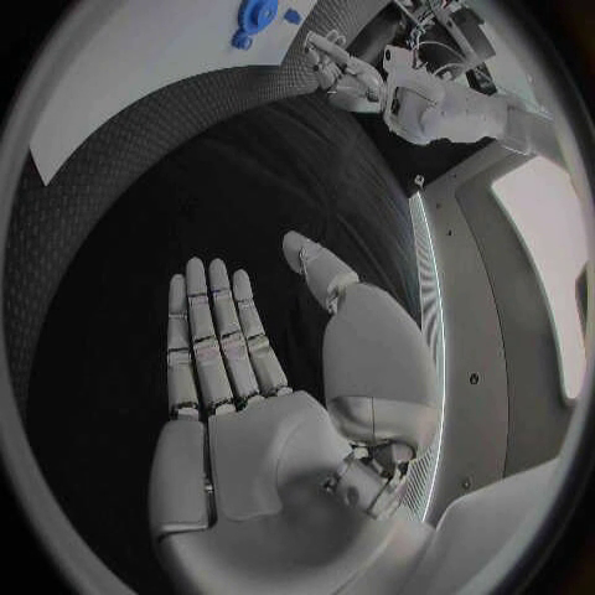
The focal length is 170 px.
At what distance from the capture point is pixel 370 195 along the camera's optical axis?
4.721 ft

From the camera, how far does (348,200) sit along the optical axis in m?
1.18

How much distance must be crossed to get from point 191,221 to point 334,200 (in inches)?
35.75

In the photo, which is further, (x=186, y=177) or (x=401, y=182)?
(x=401, y=182)

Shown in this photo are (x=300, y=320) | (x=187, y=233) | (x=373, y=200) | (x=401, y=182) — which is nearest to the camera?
(x=187, y=233)

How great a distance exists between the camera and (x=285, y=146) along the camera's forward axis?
0.91 meters

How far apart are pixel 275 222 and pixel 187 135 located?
1.905 ft

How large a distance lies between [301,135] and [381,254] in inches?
39.60

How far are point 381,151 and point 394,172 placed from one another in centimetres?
40.0

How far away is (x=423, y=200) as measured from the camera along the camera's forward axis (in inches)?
88.10

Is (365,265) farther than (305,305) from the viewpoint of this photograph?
Yes

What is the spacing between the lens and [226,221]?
2.011 feet

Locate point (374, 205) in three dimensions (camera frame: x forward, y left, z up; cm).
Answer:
(145.8, -82.0, 74.4)

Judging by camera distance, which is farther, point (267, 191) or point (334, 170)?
point (334, 170)

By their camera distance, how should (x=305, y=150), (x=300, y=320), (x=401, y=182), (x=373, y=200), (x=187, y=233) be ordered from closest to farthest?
(x=187, y=233) → (x=300, y=320) → (x=305, y=150) → (x=373, y=200) → (x=401, y=182)

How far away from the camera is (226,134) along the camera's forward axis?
68.5cm

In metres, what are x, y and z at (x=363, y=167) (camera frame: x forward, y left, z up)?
(1.531, -0.778, 1.144)

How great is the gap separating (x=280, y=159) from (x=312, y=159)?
1.019 feet

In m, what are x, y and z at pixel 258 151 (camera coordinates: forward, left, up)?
(0.781, 0.189, 0.647)

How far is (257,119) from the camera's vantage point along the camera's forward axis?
82.5 cm

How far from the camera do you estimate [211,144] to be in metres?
0.63

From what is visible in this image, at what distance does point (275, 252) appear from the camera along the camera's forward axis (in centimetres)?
71.6

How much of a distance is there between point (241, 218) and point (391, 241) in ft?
4.92
